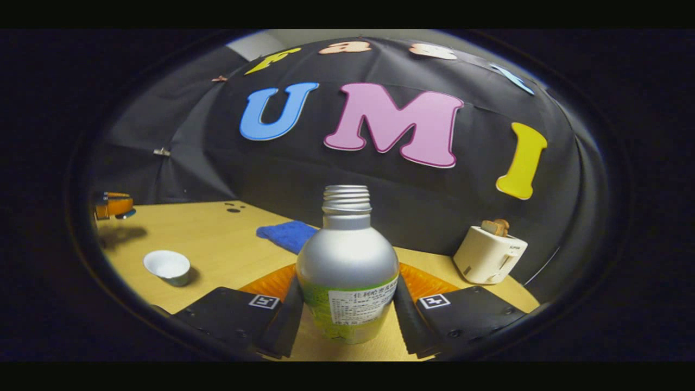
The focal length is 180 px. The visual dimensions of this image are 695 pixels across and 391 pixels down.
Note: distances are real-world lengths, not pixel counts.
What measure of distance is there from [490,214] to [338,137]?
0.53 metres

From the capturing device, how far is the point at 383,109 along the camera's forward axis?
0.42m

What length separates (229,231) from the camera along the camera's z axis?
1.212ft

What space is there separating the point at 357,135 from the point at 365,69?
0.29 metres

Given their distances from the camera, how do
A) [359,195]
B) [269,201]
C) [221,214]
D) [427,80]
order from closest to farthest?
[359,195] < [427,80] < [221,214] < [269,201]

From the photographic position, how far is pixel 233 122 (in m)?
0.48

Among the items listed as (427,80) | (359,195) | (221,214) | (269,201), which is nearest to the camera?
(359,195)

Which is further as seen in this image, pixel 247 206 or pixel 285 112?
pixel 247 206

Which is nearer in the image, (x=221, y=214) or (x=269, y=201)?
(x=221, y=214)

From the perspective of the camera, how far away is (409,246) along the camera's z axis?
20.37 inches

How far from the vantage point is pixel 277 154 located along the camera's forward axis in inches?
20.38

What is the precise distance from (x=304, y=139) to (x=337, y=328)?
520mm

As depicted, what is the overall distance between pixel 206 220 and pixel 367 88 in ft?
2.16

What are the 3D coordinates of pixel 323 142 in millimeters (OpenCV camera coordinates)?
(-73, -193, 476)

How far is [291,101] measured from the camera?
455 mm

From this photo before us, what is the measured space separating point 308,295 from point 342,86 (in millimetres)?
583

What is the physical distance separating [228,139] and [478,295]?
732 mm

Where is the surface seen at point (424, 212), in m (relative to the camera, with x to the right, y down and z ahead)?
(0.217, 0.038, 0.459)

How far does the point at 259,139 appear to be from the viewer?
495mm

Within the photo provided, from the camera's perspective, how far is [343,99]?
0.44 metres

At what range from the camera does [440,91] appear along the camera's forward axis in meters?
0.37

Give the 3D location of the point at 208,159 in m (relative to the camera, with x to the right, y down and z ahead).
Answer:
(-0.525, -0.174, 0.471)
